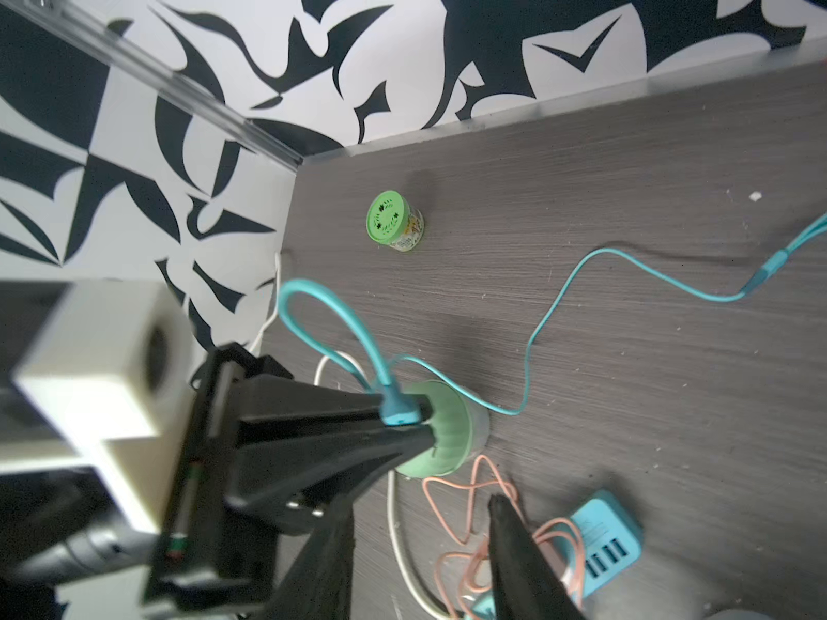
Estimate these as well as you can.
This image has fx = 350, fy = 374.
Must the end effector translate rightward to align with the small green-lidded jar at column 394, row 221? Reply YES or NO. NO
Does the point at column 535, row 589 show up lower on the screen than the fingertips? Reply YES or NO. YES.
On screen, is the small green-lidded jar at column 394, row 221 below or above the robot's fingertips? The small green-lidded jar at column 394, row 221 appears above the robot's fingertips in the photo.
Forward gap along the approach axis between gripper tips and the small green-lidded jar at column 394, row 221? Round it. The forward offset of the small green-lidded jar at column 394, row 221 from the gripper's fingertips along the gripper's axis is 40 cm.
